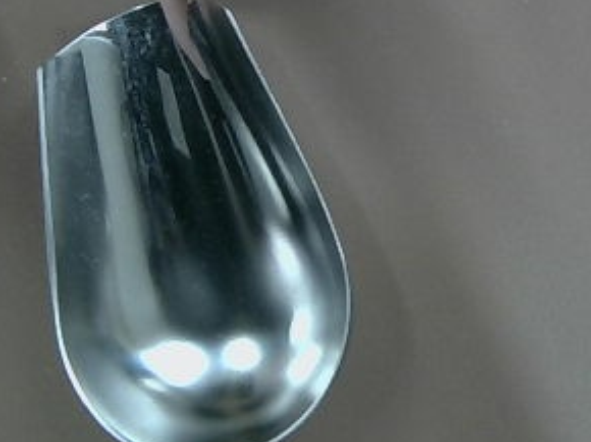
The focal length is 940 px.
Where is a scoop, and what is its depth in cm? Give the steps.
Position in the image: (196, 255)
Edges: (54, 315), (348, 288)
Apparent size = sqrt((348 - 54)^2 + (315 - 288)^2) = 295 px
Real size: about 9.6 cm
Distance from the camera = focal length * real size / apparent size = 940 * 9.6 / 295 = 30.6 cm
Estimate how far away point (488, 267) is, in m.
0.316
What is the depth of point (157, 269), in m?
0.303
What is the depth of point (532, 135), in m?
0.308
